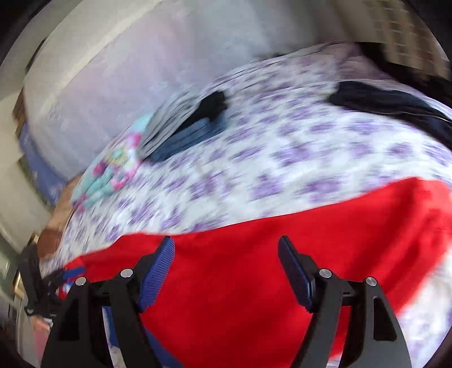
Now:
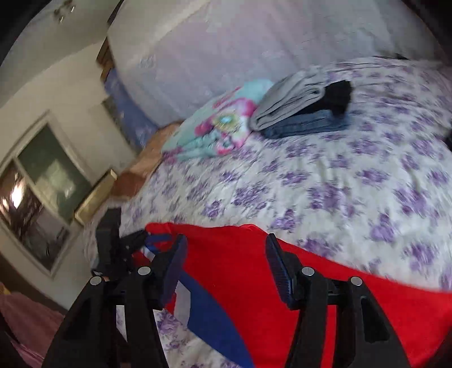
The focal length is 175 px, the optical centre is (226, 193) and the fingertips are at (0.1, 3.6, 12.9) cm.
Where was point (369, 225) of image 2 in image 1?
[248, 190]
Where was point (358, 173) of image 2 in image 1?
[231, 156]
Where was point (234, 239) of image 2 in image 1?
[123, 247]
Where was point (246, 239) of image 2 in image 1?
[133, 243]
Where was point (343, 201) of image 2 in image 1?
[222, 182]
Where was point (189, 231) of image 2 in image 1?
[95, 257]
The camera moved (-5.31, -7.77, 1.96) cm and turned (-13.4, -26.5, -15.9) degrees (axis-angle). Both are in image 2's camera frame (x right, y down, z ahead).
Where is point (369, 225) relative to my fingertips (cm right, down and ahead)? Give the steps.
In image 1: (248, 190)
Lens distortion: too large to triangulate
Depth by eye ≈ 17.6 cm
Right of the camera ≈ 19.5 cm
Down from the camera ≈ 4.5 cm
Offset = (right, down, depth) − fingertips = (19.5, 4.5, 17.6) − (0.1, 3.6, 12.9) = (19.4, 0.9, 4.7) cm
Between the fingers? no
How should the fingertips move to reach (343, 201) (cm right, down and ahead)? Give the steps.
In image 1: (222, 182)
Lens distortion: large, but it has little effect on this depth
With the camera's turn undone = (222, 182) rotated by (13.4, 26.5, 15.9) degrees = (320, 147)
Parallax in y = 147 − 201 = -54 px
Pixels from centre = 147 − 193 = -46 px
Depth = (focal length × move down − pixels from centre × move ahead) / parallax = (175 × (-7.77) − (-46) × 1.96) / (-54) = (-1359.75 − (-90.16)) / (-54) = -1269.59 / (-54) = 23.5 cm
Right of the camera ≈ 18.8 cm
Down from the camera ≈ 1.4 cm
Offset = (right, down, depth) − fingertips = (18.8, 1.4, 23.5) − (0.1, 3.6, 12.9) = (18.7, -2.2, 10.6) cm
Between the fingers? no
